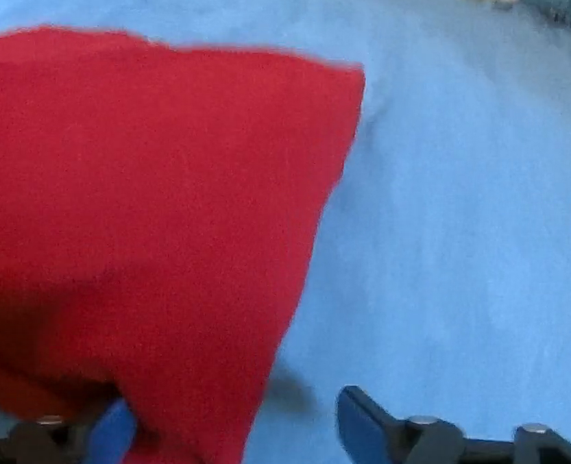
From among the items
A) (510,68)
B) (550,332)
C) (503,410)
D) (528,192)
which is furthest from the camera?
(510,68)

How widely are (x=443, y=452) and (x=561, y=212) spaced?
280mm

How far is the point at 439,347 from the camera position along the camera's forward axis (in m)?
0.187

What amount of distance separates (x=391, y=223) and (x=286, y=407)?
0.391ft

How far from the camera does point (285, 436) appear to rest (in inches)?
5.68

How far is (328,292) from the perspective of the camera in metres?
0.196

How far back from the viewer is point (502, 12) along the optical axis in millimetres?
972

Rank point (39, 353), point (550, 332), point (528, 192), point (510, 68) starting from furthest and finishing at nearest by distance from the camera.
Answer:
point (510, 68)
point (528, 192)
point (550, 332)
point (39, 353)

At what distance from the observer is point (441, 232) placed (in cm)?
25.0

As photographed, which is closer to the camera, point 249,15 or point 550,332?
point 550,332

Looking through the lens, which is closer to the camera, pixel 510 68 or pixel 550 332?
pixel 550 332

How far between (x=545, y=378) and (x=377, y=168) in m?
0.146

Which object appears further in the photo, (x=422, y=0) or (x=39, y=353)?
(x=422, y=0)

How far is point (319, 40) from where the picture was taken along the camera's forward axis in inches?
18.03

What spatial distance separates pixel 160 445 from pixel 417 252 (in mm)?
149

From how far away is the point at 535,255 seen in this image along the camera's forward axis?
0.257m

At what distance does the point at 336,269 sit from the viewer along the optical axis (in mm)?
208

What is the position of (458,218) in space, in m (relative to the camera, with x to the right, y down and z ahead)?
(0.094, -0.009, 0.265)

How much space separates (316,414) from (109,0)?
450 millimetres

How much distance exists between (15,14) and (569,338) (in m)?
0.479

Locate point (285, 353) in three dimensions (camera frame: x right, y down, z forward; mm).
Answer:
(0, 41, 169)

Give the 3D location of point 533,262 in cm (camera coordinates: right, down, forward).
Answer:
(13.4, 1.3, 25.2)

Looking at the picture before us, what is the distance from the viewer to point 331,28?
500 mm
